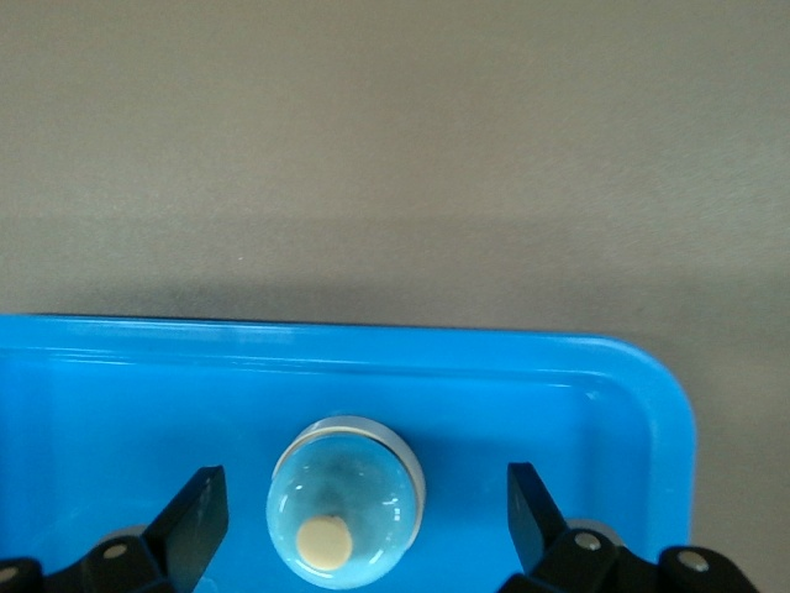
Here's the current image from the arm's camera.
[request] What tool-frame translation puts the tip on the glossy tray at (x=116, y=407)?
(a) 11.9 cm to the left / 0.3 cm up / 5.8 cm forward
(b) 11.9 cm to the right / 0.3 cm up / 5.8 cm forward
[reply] (a)
